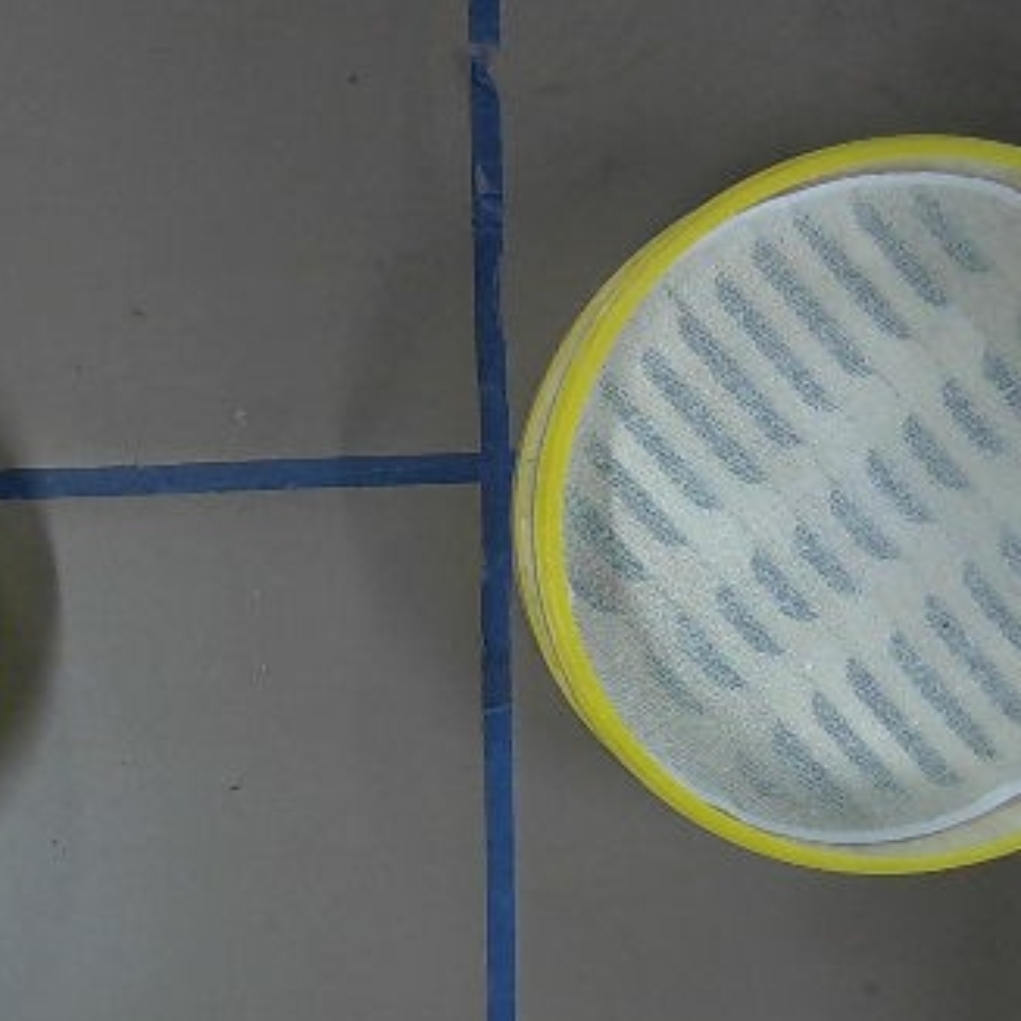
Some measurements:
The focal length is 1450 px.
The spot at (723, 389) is 2.3 cm above the tabletop.
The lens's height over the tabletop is 49.9 cm.
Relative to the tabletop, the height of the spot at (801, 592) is 2.2 cm.
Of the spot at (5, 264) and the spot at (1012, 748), the spot at (1012, 748) is higher.
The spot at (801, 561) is 2.2 cm above the tabletop.
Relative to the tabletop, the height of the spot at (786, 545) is 2.2 cm.
